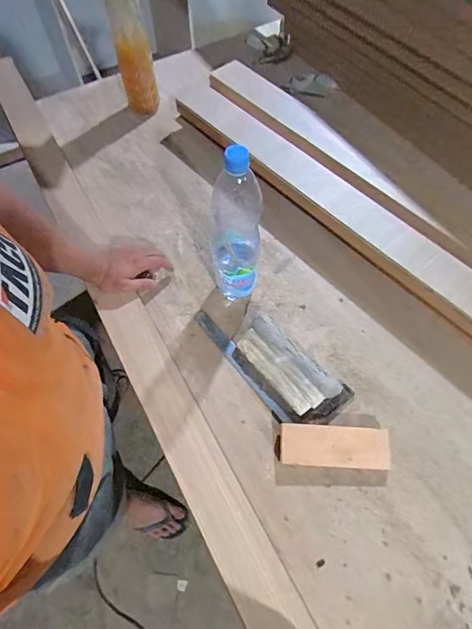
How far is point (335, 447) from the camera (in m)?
0.601
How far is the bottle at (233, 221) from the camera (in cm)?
63.7
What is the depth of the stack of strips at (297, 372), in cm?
67.0
